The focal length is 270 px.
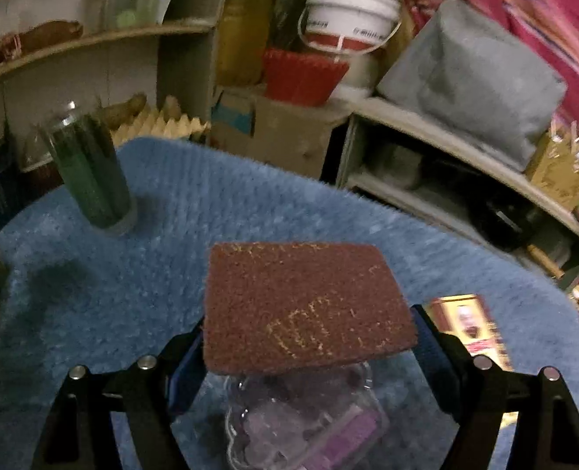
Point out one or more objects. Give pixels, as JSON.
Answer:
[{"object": "clear plastic container", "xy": [307, 441]}]

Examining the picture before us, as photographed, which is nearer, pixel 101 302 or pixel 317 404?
pixel 317 404

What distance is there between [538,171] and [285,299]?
662 mm

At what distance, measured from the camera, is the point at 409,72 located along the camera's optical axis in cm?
60.5

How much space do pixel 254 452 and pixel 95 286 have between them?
0.172 meters

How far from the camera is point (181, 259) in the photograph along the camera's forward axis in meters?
0.212

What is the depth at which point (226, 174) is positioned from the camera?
0.300m

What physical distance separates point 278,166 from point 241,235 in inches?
15.21

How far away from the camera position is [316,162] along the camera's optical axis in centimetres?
53.8

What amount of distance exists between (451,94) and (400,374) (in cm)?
65.2

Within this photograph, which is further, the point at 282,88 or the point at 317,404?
the point at 282,88

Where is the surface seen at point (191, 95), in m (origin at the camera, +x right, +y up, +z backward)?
(-0.269, 0.368, -0.618)

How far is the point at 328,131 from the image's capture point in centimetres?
51.7

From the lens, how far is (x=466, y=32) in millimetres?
403

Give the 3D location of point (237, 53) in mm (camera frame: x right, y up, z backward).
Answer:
(-161, 514, -636)

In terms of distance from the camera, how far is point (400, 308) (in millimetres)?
103

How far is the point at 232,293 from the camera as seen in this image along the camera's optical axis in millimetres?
105

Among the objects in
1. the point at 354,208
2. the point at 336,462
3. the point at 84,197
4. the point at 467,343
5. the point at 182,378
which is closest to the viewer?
the point at 182,378
